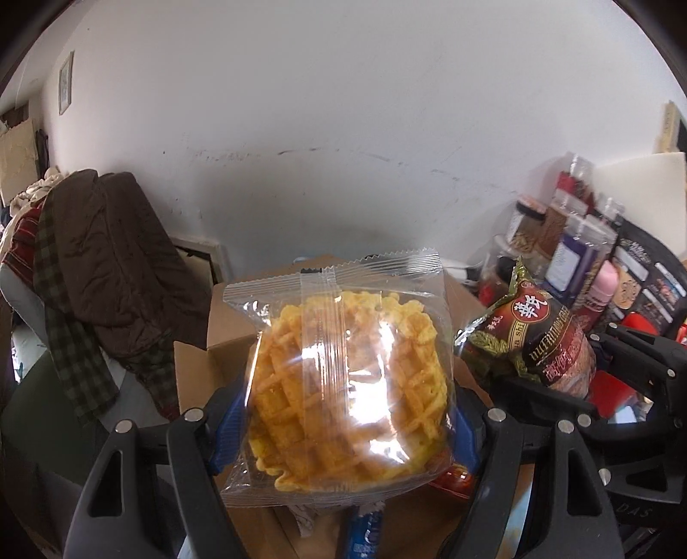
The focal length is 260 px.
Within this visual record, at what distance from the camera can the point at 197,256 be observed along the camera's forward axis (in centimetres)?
74.7

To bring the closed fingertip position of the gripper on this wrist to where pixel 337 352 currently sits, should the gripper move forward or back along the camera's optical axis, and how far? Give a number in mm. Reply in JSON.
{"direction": "back", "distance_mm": 43}

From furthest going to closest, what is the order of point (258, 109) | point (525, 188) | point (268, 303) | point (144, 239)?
point (144, 239) → point (258, 109) → point (525, 188) → point (268, 303)

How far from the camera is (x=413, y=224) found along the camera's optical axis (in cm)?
49.3

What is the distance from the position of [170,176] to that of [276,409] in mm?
827

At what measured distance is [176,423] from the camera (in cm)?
6.1

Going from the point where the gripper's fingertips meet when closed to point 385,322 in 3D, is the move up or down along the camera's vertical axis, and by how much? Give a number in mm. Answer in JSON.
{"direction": "up", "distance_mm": 23}

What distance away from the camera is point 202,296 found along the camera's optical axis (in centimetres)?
69.1

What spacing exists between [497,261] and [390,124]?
0.296 metres

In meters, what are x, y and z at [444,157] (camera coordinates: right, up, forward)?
(0.179, 0.234, 0.395)

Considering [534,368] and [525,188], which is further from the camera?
[525,188]

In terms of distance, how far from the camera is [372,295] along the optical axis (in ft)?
0.341

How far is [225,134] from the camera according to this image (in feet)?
1.619

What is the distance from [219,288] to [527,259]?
1.698 ft

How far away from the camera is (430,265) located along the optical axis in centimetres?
11.9

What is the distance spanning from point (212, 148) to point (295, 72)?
286 mm

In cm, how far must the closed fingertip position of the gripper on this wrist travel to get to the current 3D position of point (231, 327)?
15.4

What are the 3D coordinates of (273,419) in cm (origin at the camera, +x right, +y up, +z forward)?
(-2.3, -4.3, 7.9)

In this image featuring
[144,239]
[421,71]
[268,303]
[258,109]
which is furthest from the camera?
[144,239]

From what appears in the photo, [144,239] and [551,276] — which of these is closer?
[551,276]

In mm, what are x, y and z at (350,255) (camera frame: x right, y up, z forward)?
(18, 80, 586)

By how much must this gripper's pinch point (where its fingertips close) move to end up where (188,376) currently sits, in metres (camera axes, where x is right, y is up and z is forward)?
(-0.114, -0.029, 0.034)

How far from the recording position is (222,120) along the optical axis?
473 millimetres

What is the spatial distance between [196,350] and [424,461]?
0.634ft

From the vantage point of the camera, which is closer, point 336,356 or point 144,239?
point 336,356

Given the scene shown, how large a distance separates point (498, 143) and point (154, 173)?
3.034ft

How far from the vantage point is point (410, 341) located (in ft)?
0.301
